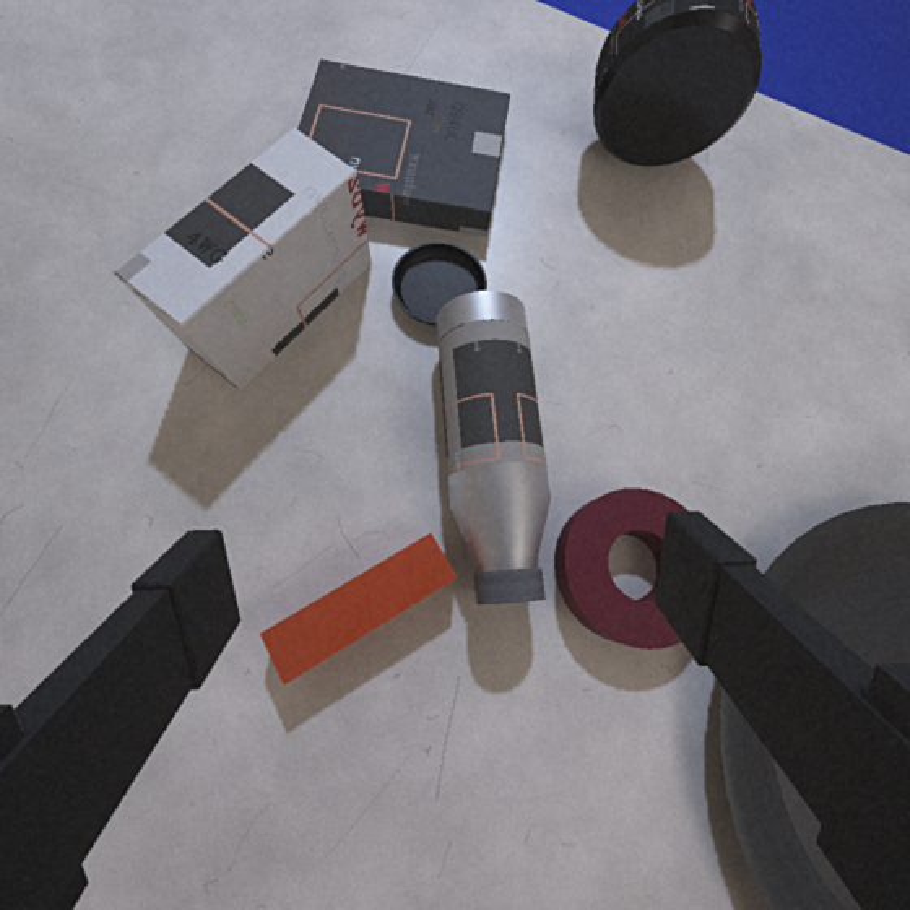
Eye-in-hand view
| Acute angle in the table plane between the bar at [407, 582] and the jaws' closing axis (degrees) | 29 |
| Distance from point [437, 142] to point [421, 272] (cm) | 7.9 |
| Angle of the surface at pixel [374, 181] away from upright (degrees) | 90 |
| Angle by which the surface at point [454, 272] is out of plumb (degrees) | 89 |
